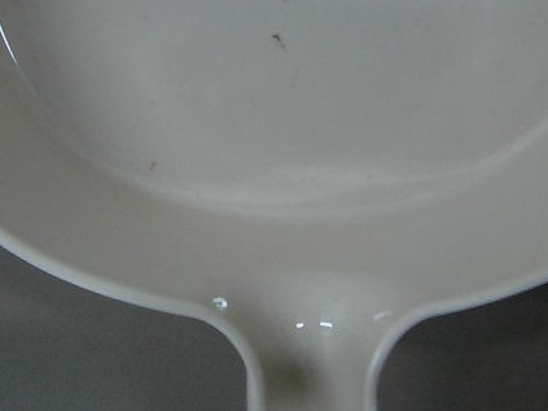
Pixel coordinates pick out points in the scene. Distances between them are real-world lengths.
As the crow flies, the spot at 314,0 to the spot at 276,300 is 9.1 cm.
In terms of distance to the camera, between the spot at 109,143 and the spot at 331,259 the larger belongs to the spot at 109,143.
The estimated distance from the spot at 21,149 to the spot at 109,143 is 2.7 cm.
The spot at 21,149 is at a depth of 17.2 cm.
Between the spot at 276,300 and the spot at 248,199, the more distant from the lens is the spot at 248,199.
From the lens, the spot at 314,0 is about 18.0 cm away.
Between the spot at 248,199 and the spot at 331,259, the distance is 3.6 cm.
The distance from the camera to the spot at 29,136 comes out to 17.9 cm.
